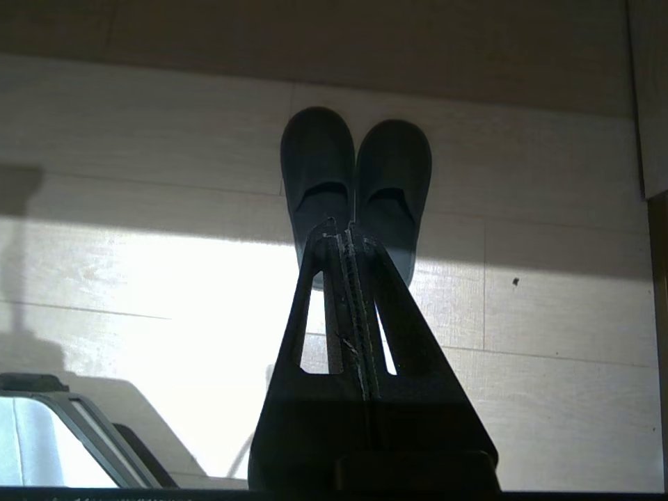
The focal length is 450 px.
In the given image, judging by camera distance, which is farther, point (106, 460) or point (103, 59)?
point (103, 59)

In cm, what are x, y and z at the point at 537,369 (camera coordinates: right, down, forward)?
(28.1, 16.5, 63.7)

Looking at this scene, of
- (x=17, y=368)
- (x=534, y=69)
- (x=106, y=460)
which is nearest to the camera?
(x=106, y=460)

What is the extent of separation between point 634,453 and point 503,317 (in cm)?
24.3

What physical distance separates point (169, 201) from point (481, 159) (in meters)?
0.47

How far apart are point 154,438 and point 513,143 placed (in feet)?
2.21

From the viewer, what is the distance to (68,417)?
0.35m

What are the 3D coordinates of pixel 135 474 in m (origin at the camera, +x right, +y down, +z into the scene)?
(-0.169, 0.191, 0.372)

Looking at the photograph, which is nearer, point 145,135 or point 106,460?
point 106,460

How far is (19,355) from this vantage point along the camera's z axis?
58.1 centimetres

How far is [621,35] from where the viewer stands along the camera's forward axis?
0.77 meters

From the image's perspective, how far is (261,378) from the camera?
23.76 inches

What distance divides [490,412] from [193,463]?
1.309ft

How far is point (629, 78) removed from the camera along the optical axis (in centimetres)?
75.7

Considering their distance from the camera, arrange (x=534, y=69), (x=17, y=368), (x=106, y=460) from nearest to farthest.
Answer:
(x=106, y=460) < (x=17, y=368) < (x=534, y=69)

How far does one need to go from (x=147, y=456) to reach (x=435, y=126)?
0.62m

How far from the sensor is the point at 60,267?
0.61m

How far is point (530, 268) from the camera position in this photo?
669 mm

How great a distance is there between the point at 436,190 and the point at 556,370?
303 mm

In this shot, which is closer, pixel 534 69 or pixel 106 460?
pixel 106 460

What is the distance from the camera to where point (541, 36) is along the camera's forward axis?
760mm

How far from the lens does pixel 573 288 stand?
2.193ft

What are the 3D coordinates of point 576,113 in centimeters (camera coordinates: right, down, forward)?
(38.4, -21.7, 73.4)
